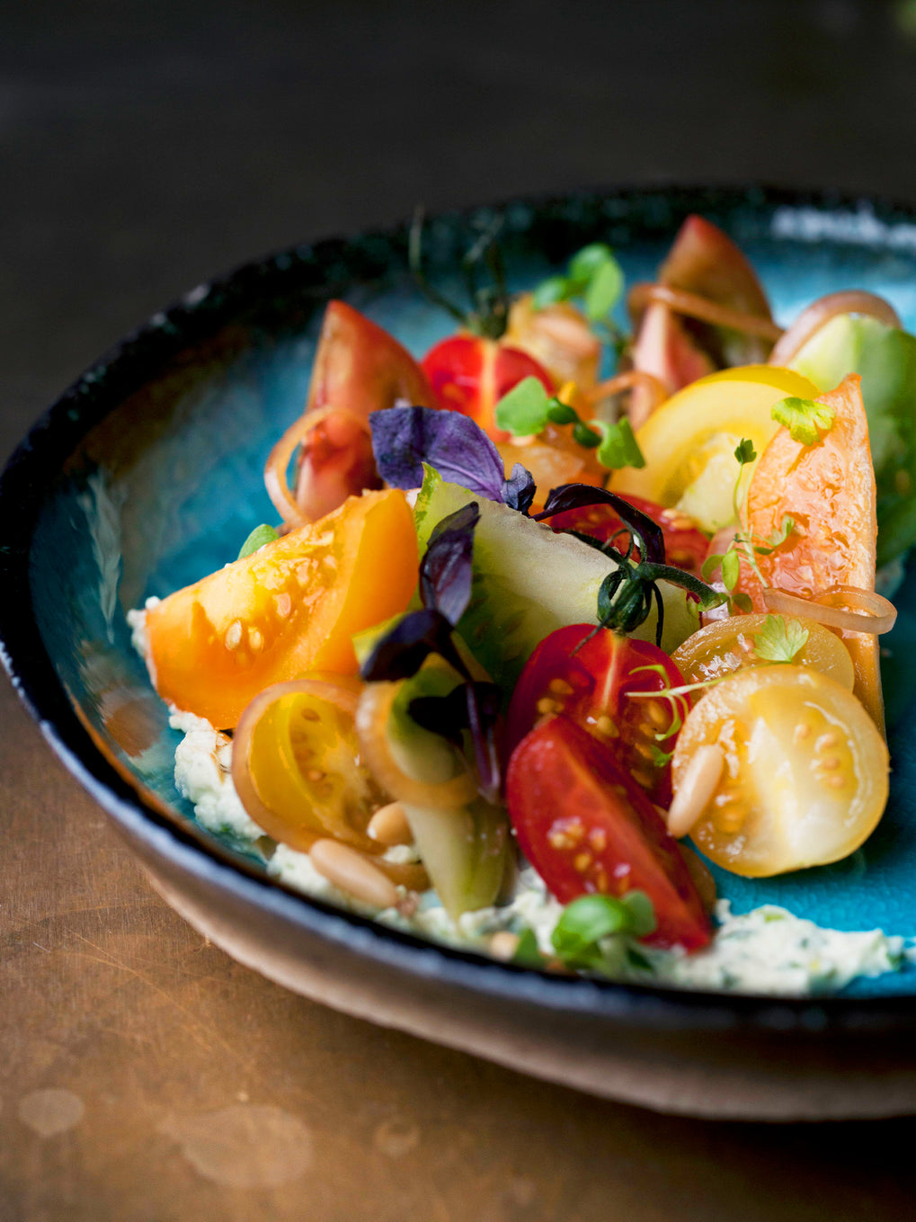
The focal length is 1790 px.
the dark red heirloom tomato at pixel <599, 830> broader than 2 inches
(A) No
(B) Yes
(A) No
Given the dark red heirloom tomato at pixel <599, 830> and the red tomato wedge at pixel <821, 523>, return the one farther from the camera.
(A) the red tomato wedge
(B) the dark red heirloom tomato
(A) the red tomato wedge
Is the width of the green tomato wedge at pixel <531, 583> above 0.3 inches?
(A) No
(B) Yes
(B) Yes
